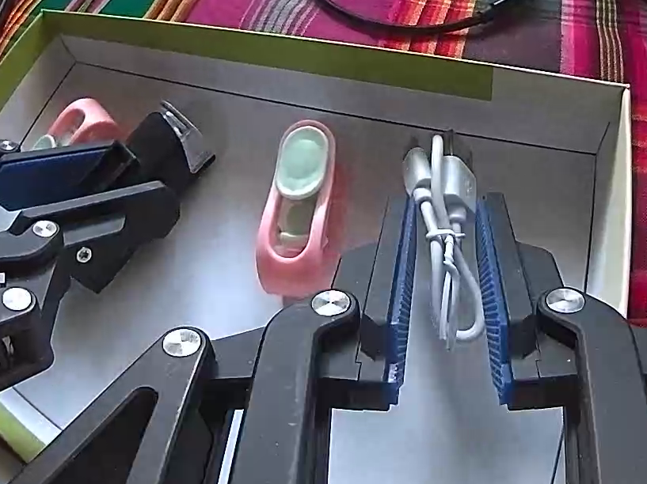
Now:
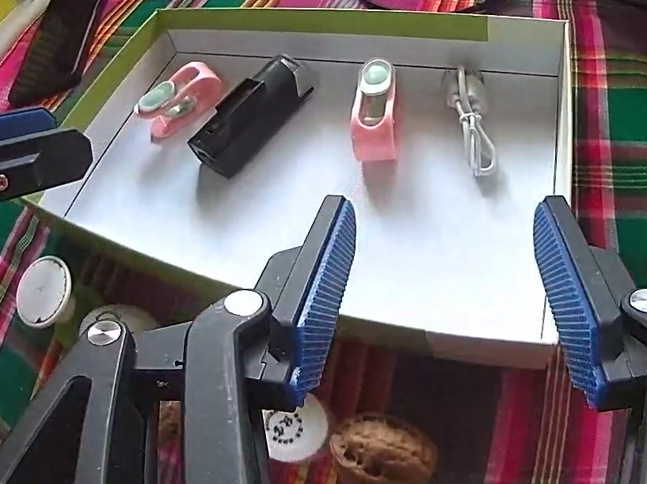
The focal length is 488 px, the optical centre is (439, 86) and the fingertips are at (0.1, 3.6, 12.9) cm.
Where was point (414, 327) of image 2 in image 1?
out of view
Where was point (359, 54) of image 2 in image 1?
[295, 95]
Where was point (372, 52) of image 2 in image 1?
[312, 98]
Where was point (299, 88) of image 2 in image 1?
[192, 161]
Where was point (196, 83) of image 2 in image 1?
[82, 132]
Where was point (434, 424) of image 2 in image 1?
out of view
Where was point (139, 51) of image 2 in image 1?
[26, 64]
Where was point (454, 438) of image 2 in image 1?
out of view
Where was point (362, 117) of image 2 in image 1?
[276, 232]
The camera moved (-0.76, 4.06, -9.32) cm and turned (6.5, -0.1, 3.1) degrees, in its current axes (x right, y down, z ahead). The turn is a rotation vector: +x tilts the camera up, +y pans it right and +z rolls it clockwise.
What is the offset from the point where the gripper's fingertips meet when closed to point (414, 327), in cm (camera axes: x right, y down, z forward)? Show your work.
In image 1: out of view, so can't triangulate
Depth: about 12.4 cm
Right of the camera: about -0.7 cm
Down from the camera: about 6.7 cm
Offset = (right, down, depth) - fingertips = (-0.7, 6.7, 12.4) - (0.1, 3.6, 12.9) = (-0.8, 3.1, -0.5) cm
Is that point where the fingertips would close? no
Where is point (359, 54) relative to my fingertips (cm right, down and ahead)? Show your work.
In image 1: (295, 95)
Lens distortion: small
Corrected for the turn = (295, 95) rotated by (-6.5, 0.1, -3.1) degrees = (297, 159)
Shift in y = 159 - 54 = 105 px
Pixels from centre = 159 - 86 = 73 px
Depth = (focal length * move down - pixels from centre * move ahead) / shift = (488 * 4.06 - 73 * (-9.32)) / 105 = (1981.28 - (-680.36)) / 105 = 2661.64 / 105 = 25.3 cm
Right of the camera = (x - centre x) * depth / focal length = (359 - 439) * 25.3 / 488 = -4.1 cm
Down from the camera = (y - centre y) * depth / focal length = (54 - 86) * 25.3 / 488 = -1.7 cm
Offset = (right, down, depth) - fingertips = (-4.1, -1.7, 25.3) - (0.1, 3.6, 12.9) = (-4.2, -5.3, 12.4) cm
Is that point where the fingertips would close? no
